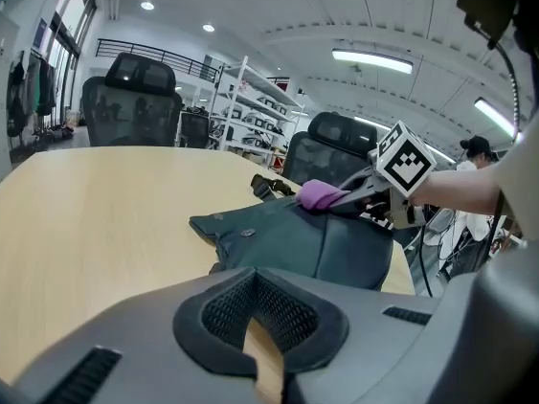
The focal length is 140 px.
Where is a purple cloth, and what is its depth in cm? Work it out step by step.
Position in the image: (316, 193)
Endpoints: (317, 209), (326, 183)
Apparent size = √((326 - 317)² + (209 - 183)²) = 28 px
True size ≈ 5.2 cm
Depth = focal length × true size / apparent size = 140 × 5.2 / 28 = 26.0 cm
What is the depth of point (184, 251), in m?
0.177
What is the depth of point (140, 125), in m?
0.560
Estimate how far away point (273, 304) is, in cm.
8.2
